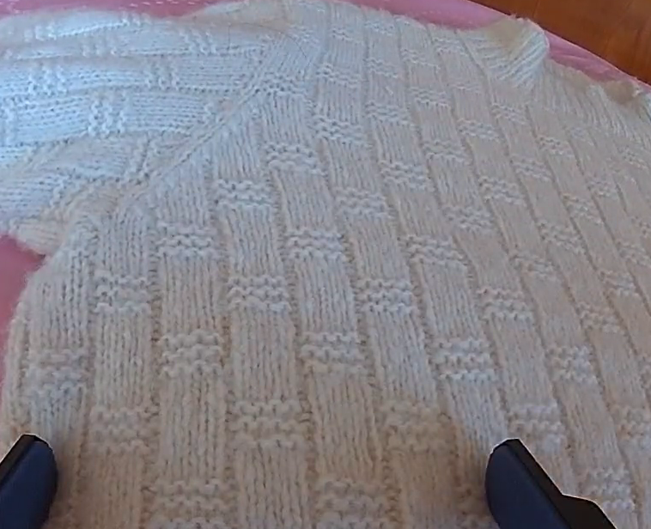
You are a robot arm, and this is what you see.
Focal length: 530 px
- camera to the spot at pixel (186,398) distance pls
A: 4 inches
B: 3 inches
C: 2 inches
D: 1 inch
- A
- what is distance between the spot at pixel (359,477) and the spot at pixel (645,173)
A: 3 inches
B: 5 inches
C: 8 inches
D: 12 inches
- C
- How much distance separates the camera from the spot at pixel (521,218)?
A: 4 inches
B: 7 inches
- B
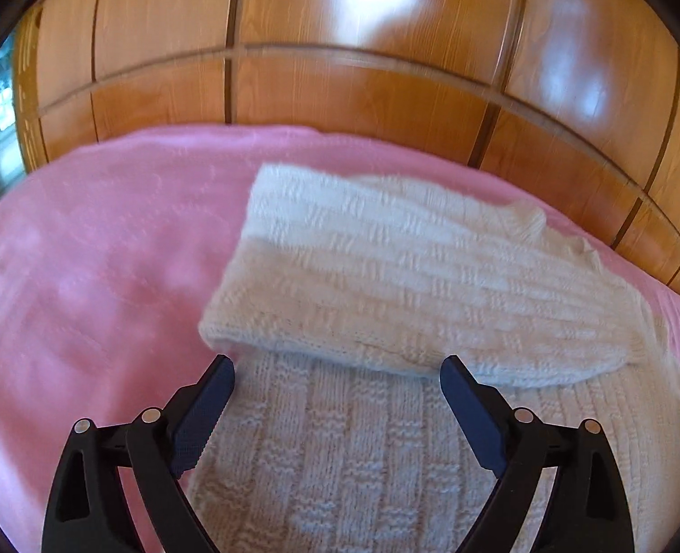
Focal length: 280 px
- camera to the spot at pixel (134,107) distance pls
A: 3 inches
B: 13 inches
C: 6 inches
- B
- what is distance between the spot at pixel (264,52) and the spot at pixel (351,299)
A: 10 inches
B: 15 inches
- B
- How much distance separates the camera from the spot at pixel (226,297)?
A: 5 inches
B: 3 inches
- A
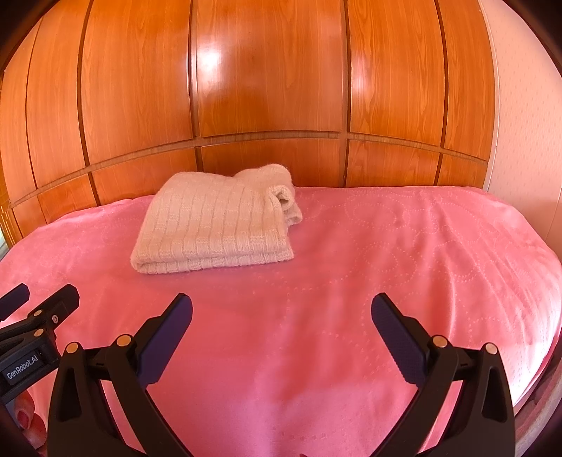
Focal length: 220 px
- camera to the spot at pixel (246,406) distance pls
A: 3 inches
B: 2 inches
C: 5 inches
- C
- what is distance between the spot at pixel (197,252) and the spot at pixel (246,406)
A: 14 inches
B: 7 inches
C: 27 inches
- B
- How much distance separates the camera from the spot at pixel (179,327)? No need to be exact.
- 4 inches
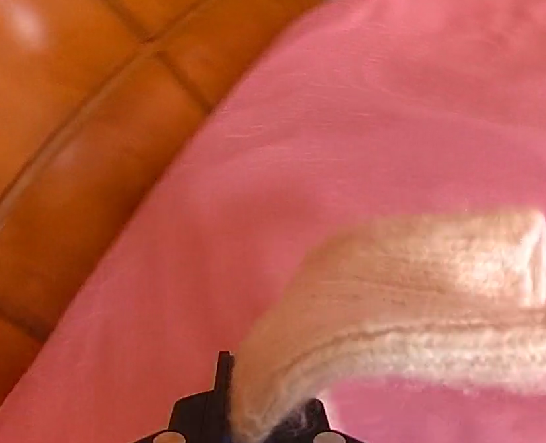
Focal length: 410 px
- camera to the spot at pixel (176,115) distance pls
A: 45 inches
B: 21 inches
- B
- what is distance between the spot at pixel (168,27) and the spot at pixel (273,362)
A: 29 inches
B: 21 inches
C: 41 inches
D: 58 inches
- B
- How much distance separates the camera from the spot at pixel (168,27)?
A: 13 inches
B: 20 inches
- B
